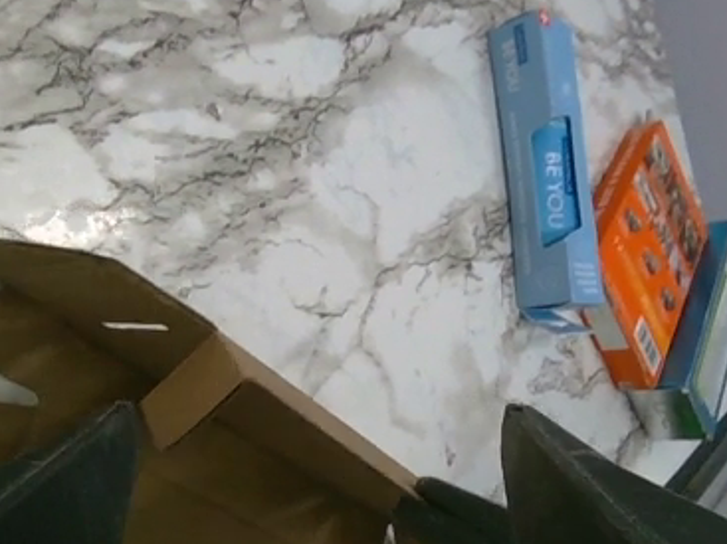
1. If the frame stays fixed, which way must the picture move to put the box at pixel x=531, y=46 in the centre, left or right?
left
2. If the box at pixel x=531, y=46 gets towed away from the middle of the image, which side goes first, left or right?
right
